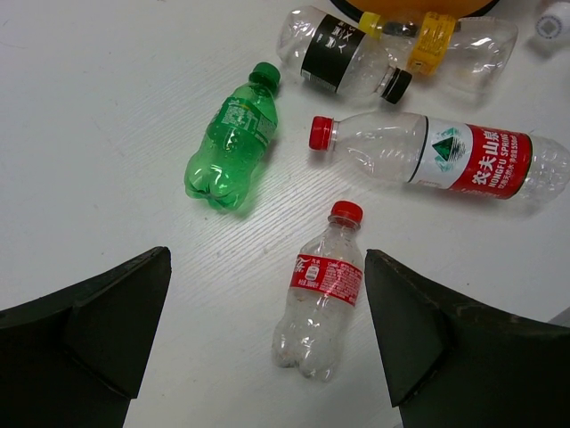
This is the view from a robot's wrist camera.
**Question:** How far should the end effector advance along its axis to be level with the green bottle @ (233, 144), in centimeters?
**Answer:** The green bottle @ (233, 144): 17.3cm.

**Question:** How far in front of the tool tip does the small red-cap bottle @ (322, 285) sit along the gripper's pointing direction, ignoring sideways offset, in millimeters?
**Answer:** 60mm from the fingertips.

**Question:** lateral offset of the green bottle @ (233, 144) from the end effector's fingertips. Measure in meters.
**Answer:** 0.037m to the left to line up with the green bottle @ (233, 144).

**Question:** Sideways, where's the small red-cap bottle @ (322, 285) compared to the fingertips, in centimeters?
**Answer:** Approximately 4.2cm to the right.

